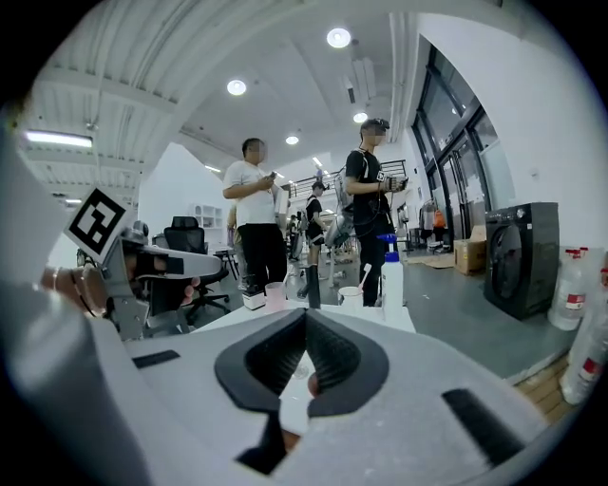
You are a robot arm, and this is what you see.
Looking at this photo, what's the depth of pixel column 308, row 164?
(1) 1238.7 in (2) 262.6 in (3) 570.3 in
2
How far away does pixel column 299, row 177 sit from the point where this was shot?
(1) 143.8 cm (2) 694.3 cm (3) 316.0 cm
2
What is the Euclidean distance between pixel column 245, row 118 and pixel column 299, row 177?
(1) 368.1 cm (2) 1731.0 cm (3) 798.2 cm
1
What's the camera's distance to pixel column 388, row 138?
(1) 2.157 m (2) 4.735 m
2
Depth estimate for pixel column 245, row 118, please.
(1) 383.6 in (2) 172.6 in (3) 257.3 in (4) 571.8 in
2
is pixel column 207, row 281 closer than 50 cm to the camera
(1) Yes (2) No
2
